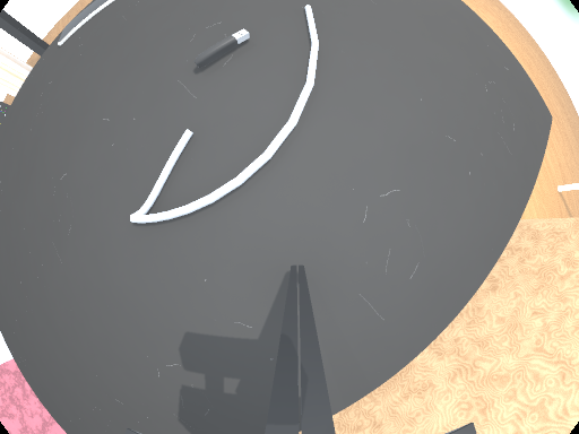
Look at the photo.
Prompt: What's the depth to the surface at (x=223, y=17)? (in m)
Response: 0.14

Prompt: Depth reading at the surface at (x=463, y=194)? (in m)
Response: 0.14

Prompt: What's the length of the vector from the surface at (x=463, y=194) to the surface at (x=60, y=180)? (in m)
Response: 0.37

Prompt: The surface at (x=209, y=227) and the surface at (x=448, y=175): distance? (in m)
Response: 0.18

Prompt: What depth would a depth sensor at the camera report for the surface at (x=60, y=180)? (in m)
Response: 0.14

